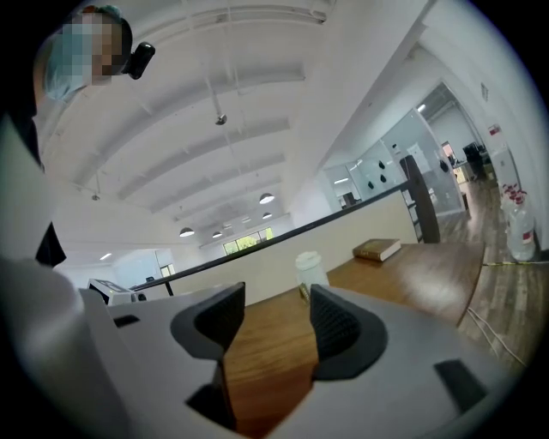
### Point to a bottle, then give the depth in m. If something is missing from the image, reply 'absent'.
x=310, y=273, 0.4m

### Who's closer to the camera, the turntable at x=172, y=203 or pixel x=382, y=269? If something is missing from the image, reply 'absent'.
absent

